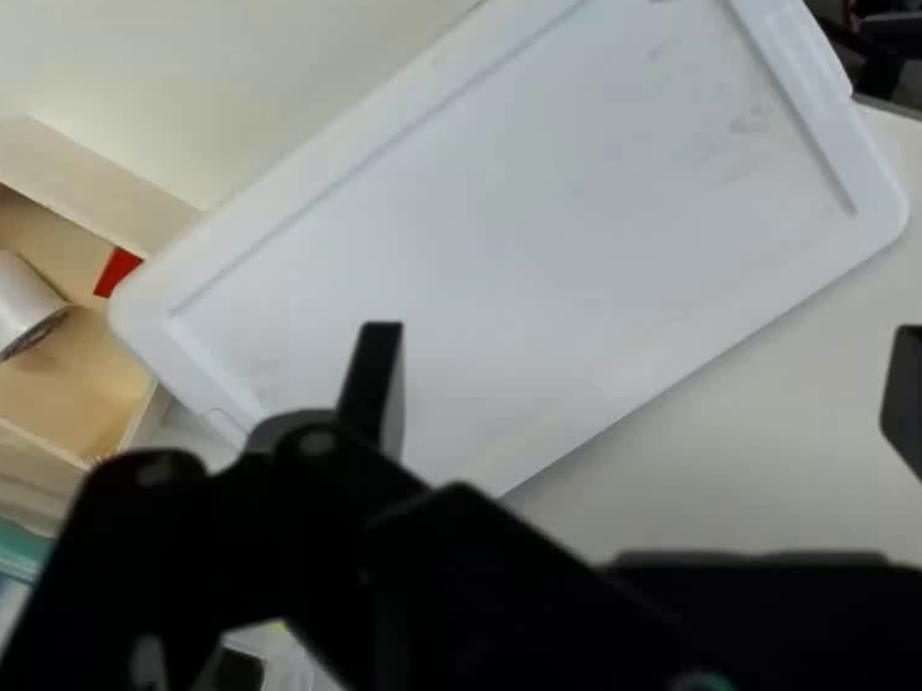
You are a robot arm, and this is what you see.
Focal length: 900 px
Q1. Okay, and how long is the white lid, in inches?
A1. 13.0

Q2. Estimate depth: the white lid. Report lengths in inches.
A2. 16.2

